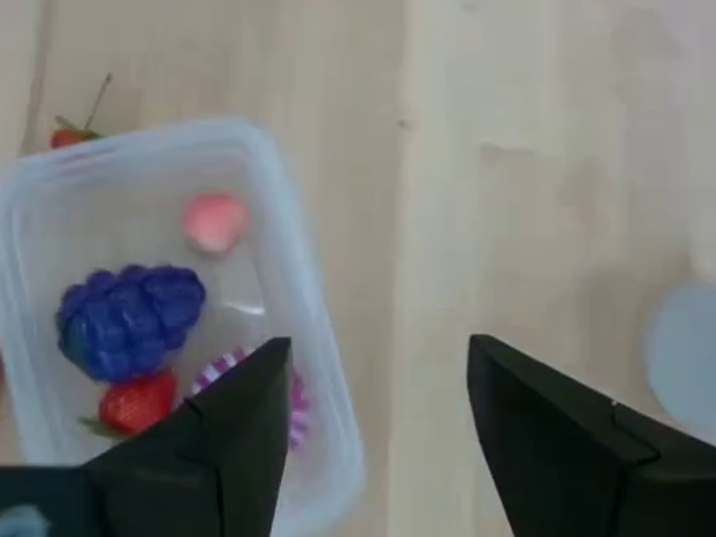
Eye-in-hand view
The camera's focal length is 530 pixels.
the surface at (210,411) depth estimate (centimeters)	7.0
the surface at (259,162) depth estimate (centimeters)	22.1
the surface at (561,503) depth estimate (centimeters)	7.2
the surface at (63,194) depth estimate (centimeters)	24.6
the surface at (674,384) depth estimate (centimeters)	29.3
